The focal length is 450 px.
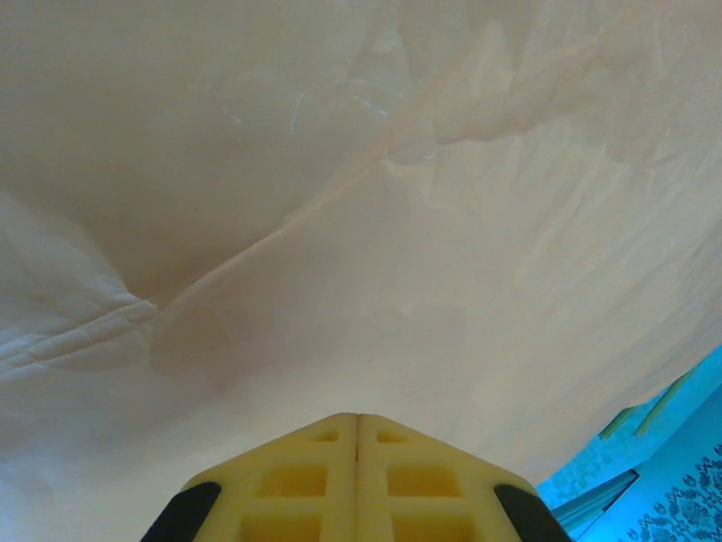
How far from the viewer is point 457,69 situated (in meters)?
0.092

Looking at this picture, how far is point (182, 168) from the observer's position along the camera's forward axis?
0.077 m

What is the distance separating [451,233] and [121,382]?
8.8cm

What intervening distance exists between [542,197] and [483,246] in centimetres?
2.3

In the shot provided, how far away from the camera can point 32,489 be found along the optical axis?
10.1 cm

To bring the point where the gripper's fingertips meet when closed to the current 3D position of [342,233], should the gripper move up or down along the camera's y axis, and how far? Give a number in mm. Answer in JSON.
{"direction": "up", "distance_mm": 44}

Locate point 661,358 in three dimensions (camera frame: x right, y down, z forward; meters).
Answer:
(0.214, 0.058, 0.306)

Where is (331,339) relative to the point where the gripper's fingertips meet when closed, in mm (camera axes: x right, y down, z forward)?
(-7, -17, 28)

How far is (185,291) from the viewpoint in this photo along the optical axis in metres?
0.091

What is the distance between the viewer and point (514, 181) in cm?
12.2

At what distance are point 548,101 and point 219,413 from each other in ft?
0.383

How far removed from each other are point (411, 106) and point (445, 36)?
0.047 feet

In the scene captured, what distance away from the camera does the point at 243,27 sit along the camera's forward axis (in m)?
0.069

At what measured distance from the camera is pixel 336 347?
0.125 m

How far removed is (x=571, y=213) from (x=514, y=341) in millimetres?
58

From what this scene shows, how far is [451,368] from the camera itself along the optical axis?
0.165m

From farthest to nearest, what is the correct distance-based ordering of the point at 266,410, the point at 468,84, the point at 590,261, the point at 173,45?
the point at 590,261 > the point at 266,410 > the point at 468,84 > the point at 173,45

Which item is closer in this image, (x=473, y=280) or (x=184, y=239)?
(x=184, y=239)

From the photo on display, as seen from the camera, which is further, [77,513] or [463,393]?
[463,393]

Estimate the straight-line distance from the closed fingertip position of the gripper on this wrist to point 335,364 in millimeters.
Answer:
37

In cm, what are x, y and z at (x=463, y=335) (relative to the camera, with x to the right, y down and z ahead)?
(3.8, 2.1, 15.6)

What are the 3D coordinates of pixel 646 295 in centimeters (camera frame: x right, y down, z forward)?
(14.9, 1.0, 22.4)

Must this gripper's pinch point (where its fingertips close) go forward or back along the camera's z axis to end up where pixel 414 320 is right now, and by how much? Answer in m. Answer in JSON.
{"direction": "forward", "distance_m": 0.042}

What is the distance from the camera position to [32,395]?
0.286 feet

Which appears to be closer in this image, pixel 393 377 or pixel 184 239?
pixel 184 239

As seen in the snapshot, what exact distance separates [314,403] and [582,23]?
122 mm

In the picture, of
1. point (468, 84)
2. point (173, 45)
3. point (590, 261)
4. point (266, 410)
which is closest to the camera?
point (173, 45)
